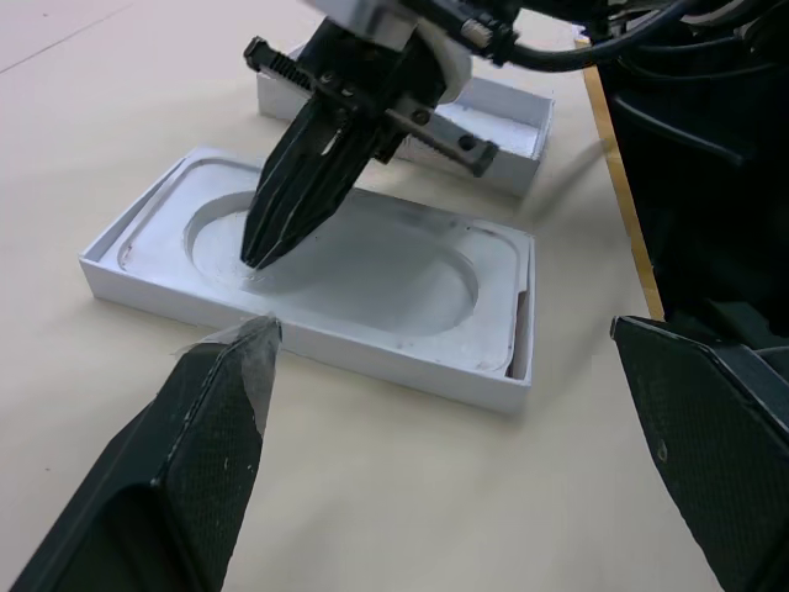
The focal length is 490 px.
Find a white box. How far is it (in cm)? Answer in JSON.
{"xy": [310, 352], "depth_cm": 17.3}
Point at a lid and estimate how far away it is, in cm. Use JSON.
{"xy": [499, 123], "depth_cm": 34.2}
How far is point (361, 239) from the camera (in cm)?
21.1
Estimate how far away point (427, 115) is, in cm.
17.8
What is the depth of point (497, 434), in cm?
16.7
